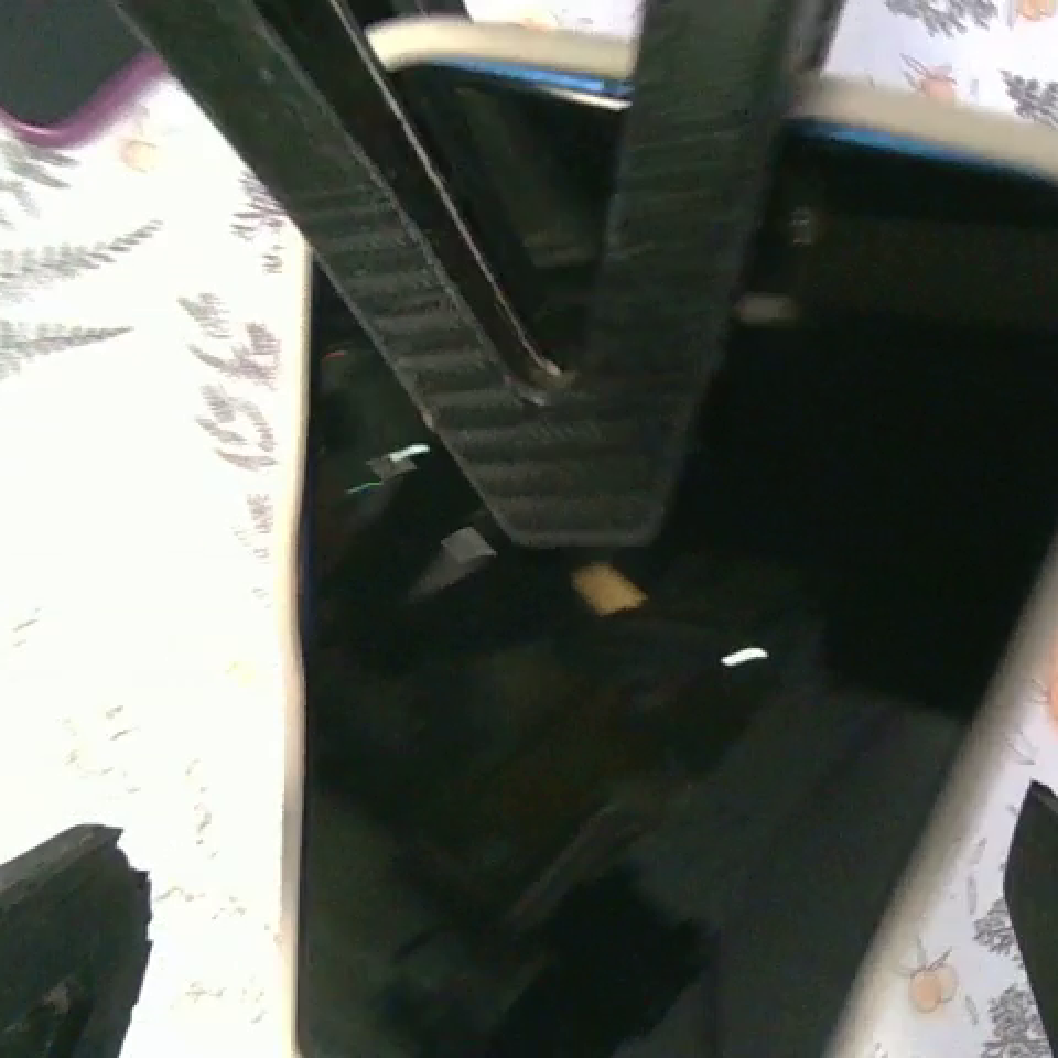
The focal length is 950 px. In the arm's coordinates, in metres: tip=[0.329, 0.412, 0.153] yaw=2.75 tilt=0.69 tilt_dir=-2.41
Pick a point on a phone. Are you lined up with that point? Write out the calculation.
Phone: pixel (646, 765)
Going straight down, the gripper lands at: (573, 862)
Error right in the picture: about 0.005 m
Error up in the picture: about 0.011 m
Picture right, in the arm's axes = (cos(yaw), sin(yaw)) = (cos(2.75), sin(2.75)) = (-0.924, 0.382)
Picture up, in the arm's axes = (-sin(yaw), cos(yaw)) = (-0.382, -0.924)
Move = error right * picture right + error up * picture up = 0.005 * (-0.924, 0.382) + 0.011 * (-0.382, -0.924) = (-0.009, -0.008) m
Goal = tip + move = (0.329, 0.412) + (-0.009, -0.008) = (0.320, 0.404) m
Distance to move = sqrt((-0.009)^2 + (-0.008)^2) = 0.012 m
Lined up (within 0.02 m)? 0.012 < 0.02, so yes
